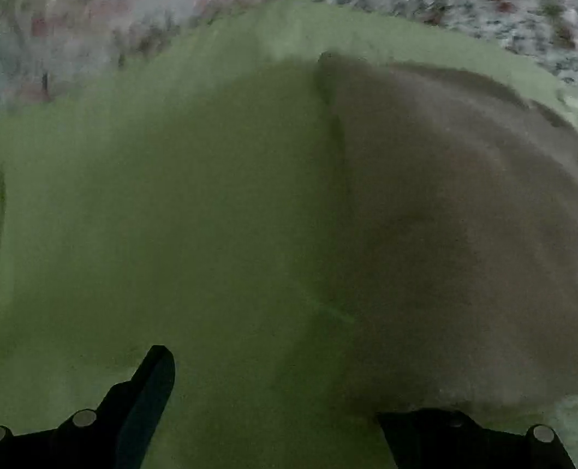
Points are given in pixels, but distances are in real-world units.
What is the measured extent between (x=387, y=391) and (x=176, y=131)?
0.231 metres

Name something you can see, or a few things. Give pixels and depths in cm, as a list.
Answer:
- light green sheet (145, 235): 17.0 cm
- pale beige folded garment (456, 235): 9.7 cm

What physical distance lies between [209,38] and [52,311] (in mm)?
372

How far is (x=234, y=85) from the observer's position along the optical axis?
0.959 feet

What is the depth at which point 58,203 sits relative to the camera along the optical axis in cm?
18.2

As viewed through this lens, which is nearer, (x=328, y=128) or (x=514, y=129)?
(x=514, y=129)

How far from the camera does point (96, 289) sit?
5.68 inches

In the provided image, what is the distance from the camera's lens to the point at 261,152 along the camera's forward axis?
0.223 meters

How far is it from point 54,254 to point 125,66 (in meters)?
0.291

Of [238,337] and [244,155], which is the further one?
[244,155]

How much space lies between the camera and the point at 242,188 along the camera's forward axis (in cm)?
19.7

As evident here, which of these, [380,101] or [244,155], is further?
[244,155]

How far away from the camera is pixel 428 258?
0.313 ft

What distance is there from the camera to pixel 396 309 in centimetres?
9.1

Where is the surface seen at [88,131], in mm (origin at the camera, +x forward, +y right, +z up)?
(243, -168, 92)

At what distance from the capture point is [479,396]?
0.233 ft

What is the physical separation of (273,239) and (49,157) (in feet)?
0.641

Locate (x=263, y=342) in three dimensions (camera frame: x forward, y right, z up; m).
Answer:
(0.135, -0.010, -0.045)
